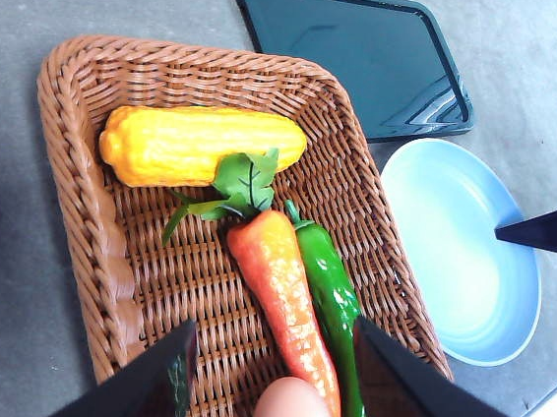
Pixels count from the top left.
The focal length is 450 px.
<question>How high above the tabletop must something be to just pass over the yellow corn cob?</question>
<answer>6.2 cm</answer>
